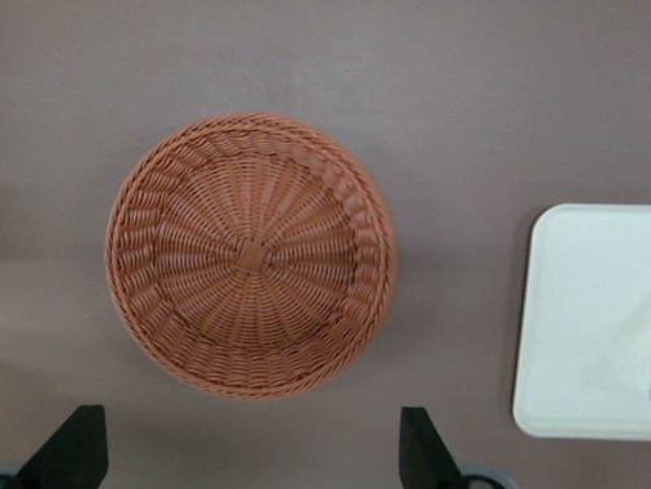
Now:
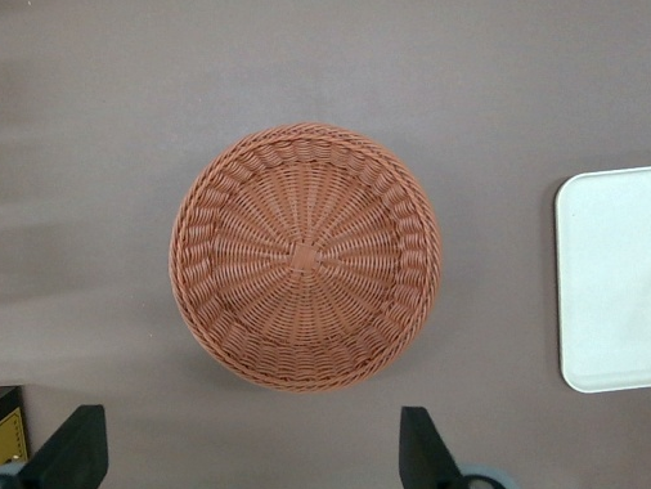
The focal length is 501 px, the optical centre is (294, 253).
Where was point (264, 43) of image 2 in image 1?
[235, 17]
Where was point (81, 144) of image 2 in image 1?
[30, 106]
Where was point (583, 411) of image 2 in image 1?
[529, 455]
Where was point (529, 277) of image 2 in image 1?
[492, 307]
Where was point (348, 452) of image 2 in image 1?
[278, 461]
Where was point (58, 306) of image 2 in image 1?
out of view
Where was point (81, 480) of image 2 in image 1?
on the gripper
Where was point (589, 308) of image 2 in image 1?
[552, 348]
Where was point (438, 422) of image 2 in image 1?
[375, 444]
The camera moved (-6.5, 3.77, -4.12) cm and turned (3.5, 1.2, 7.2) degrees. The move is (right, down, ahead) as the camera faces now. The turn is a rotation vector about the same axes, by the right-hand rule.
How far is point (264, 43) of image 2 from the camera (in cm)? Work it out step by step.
Match in image 1: (235, 17)
Lens distortion: small
With the camera's turn undone = (235, 17) rotated by (-3.5, -1.2, -7.2) degrees = (199, 62)
Disparity in x = 199 − 264 = -65 px
Pixels from centre = 199 − 294 = -95 px
Depth = (focal length × move right − pixels from centre × move ahead) ÷ disparity = (501 × (-6.5) − (-95) × (-4.12)) ÷ (-65) = (-3256.5 − 391.4) ÷ (-65) = -3647.9 ÷ (-65) = 56.1 cm
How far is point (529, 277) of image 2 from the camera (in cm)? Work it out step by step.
Match in image 1: (492, 307)
Lens distortion: small
With the camera's turn undone = (492, 307) rotated by (-3.5, -1.2, -7.2) degrees = (488, 313)
Disparity in x = 488 − 529 = -41 px
Pixels from centre = 488 − 294 = 194 px
Depth = (focal length × move right − pixels from centre × move ahead) ÷ disparity = (501 × (-6.5) − 194 × (-4.12)) ÷ (-41) = (-3256.5 − (-799.28)) ÷ (-41) = -2457.22 ÷ (-41) = 59.9 cm
